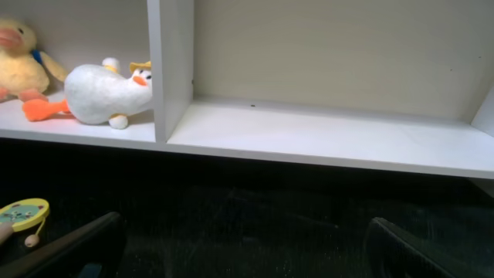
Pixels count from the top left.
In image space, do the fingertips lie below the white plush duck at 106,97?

yes

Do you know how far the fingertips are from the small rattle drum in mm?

316 mm

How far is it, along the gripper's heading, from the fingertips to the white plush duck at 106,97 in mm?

215 mm

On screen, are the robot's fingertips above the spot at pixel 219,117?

no

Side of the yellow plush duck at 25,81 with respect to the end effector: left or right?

left

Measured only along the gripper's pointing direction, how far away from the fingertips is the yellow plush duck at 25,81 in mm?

280 mm

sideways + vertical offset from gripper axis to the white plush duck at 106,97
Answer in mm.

left by 171 mm and down by 23 mm

